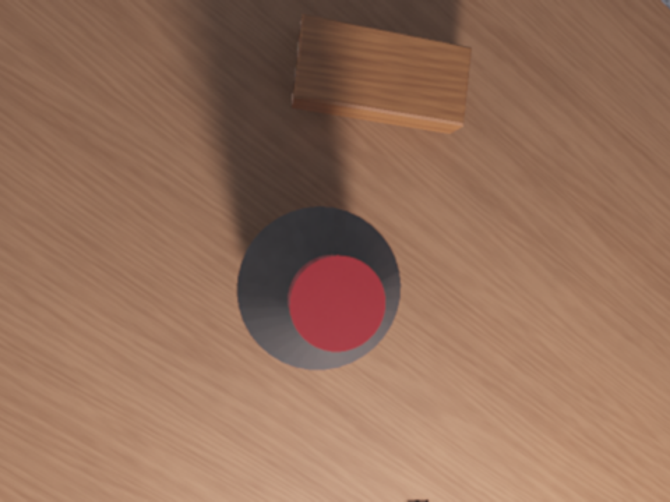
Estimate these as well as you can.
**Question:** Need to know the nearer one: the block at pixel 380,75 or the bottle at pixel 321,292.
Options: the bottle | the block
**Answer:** the bottle

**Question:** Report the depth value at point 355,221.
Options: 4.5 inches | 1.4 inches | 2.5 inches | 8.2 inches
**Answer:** 8.2 inches

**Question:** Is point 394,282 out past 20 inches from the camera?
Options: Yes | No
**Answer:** No

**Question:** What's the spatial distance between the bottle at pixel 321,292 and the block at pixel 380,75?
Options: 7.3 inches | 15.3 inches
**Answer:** 7.3 inches

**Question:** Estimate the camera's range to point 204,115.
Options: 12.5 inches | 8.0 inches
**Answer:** 12.5 inches

